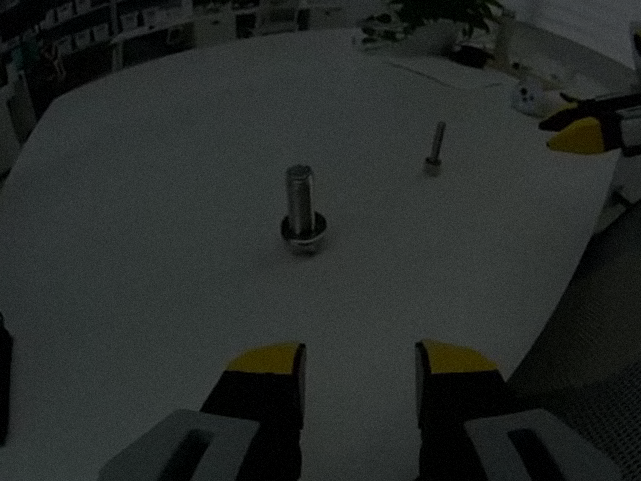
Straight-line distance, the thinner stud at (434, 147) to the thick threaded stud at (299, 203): 17.3 cm.
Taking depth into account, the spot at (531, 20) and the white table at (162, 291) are 265.3 cm apart.
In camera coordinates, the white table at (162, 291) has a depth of 22.1 cm.
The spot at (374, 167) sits 33.4 cm from the camera.
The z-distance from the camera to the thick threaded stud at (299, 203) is 21.8 cm.
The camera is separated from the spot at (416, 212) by 28.2 cm.
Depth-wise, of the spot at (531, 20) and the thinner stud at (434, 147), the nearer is the thinner stud at (434, 147).
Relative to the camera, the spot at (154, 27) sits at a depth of 209.2 cm.
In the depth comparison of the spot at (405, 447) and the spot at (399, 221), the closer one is the spot at (405, 447).
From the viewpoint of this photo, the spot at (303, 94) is 49.6 cm away.
